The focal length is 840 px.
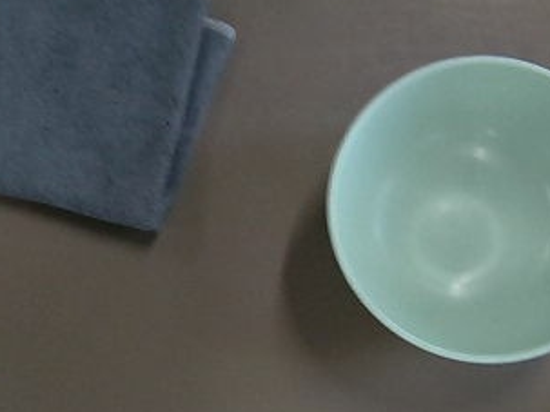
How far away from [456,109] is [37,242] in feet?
0.68

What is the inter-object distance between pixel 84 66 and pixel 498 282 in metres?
0.23

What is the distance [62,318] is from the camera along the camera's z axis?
40.0cm

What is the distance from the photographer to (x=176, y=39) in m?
0.42

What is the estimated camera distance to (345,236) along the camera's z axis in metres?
0.37

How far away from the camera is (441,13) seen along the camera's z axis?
17.29 inches

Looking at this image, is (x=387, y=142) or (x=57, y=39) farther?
(x=57, y=39)

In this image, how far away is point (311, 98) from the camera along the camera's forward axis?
16.82 inches

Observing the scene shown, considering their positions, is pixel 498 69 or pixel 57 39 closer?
pixel 498 69

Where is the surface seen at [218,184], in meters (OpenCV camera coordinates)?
(-0.028, -0.011, 0.416)

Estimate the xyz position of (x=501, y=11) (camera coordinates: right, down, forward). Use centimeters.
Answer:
(11.4, -9.7, 44.0)

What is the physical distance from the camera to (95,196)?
1.320ft

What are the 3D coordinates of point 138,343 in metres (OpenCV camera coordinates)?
(-0.066, 0.066, 0.398)

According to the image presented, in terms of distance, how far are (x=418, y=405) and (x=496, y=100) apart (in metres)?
0.14

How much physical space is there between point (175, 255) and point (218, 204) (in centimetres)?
3.3

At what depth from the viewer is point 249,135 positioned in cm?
42.2

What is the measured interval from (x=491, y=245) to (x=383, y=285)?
57 millimetres

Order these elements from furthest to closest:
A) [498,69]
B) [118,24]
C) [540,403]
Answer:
[118,24] → [540,403] → [498,69]

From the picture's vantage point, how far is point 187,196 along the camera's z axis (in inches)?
16.32

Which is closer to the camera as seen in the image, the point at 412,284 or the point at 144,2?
the point at 412,284

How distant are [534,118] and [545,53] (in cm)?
6.5

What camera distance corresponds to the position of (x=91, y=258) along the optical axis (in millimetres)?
406

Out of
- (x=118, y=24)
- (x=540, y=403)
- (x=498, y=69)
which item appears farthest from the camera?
(x=118, y=24)
